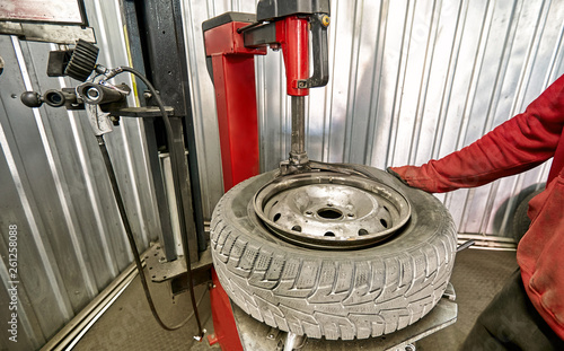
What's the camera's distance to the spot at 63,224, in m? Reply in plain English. Looks like 1.48 m.
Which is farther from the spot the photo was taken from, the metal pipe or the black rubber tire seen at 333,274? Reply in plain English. It's the metal pipe.
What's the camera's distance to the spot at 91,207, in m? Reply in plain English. 1.62 m, roughly.
